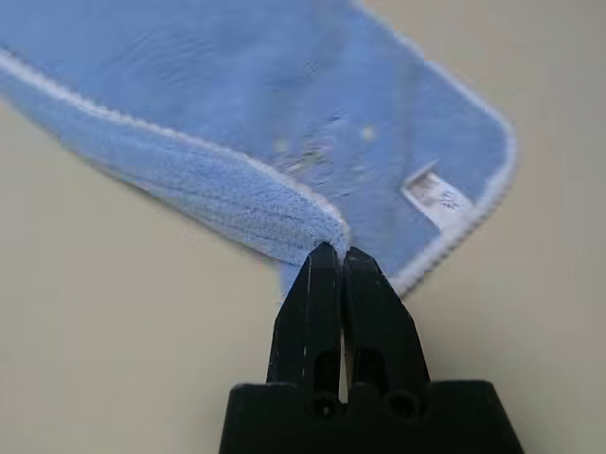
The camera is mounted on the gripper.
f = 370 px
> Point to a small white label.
(x=435, y=196)
